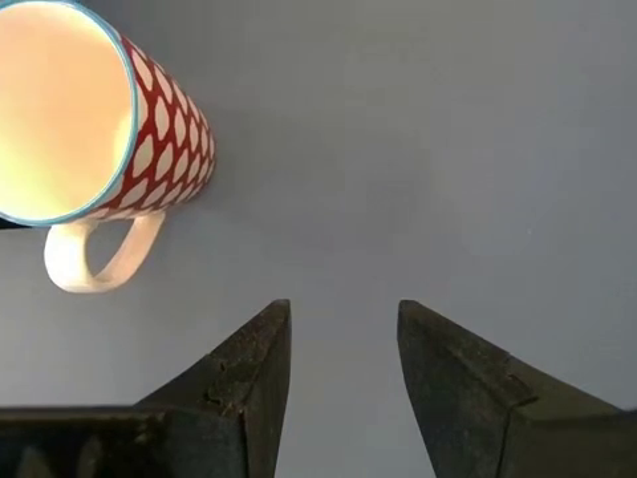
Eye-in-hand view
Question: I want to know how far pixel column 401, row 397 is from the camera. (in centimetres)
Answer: 23.9 cm

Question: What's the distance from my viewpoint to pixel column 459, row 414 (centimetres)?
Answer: 7.2 cm

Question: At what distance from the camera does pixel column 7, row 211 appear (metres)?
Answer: 0.141 m

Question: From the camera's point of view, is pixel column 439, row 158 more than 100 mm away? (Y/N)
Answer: Y

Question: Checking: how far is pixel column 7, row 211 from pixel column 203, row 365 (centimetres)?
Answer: 11.6 cm

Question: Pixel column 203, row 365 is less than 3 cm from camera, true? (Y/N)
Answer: N

